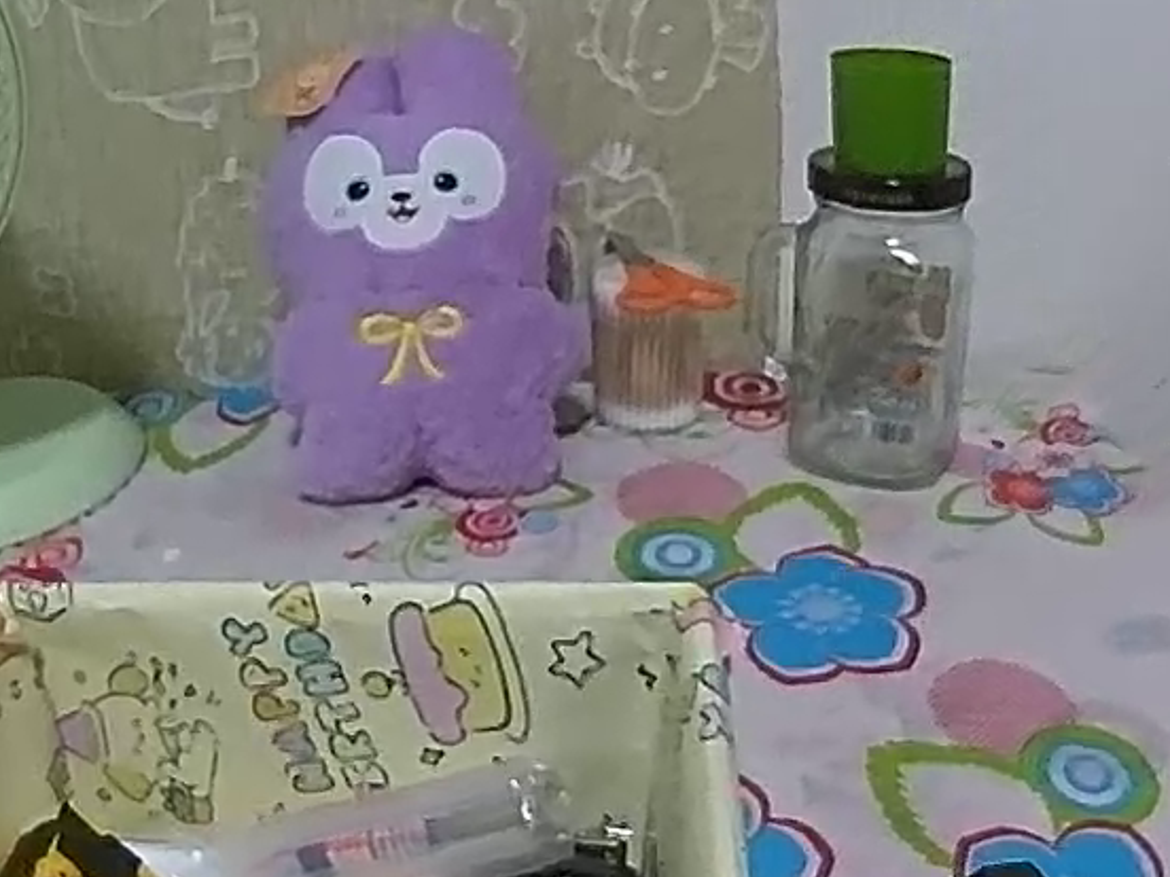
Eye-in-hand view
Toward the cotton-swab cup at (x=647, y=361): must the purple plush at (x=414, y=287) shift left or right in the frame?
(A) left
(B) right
B
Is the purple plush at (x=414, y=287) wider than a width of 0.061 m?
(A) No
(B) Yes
B
